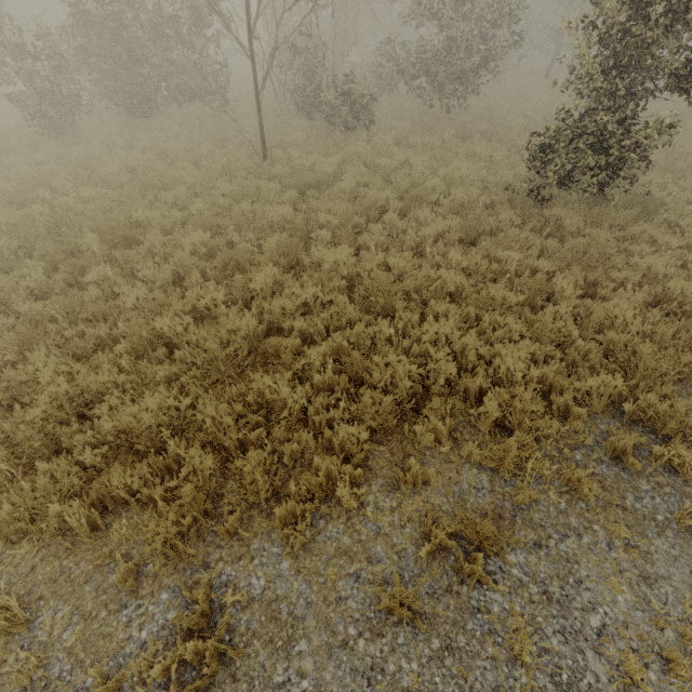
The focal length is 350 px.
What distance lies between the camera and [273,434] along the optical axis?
4.34 meters

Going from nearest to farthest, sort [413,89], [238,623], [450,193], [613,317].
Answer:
[238,623] < [613,317] < [450,193] < [413,89]

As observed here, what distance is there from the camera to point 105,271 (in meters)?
6.49

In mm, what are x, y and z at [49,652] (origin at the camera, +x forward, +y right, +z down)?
(2719, -2332, 2409)

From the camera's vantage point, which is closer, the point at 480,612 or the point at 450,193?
the point at 480,612

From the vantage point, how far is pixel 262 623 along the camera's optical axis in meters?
2.93

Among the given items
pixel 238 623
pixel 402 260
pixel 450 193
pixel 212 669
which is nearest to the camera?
pixel 212 669

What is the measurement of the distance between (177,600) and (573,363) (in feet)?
18.4

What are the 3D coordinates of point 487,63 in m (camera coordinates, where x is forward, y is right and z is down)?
(13.08, 5.33, -10.69)

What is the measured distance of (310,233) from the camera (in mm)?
7762

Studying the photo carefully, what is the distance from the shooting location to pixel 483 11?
1234 cm

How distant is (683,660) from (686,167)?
12.9 metres

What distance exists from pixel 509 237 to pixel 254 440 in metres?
6.07

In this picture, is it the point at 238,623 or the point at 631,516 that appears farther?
the point at 631,516

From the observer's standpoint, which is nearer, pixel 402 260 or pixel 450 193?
pixel 402 260

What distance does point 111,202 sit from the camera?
958 centimetres

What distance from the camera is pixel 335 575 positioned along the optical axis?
125 inches

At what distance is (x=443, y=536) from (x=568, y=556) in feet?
3.97

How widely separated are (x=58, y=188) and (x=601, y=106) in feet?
44.5

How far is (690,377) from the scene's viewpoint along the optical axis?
16.0 feet

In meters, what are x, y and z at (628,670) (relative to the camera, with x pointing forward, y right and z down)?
(2.68, 2.19, 2.52)

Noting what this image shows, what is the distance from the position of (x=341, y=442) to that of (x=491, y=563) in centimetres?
186

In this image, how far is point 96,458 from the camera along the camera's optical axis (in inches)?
155
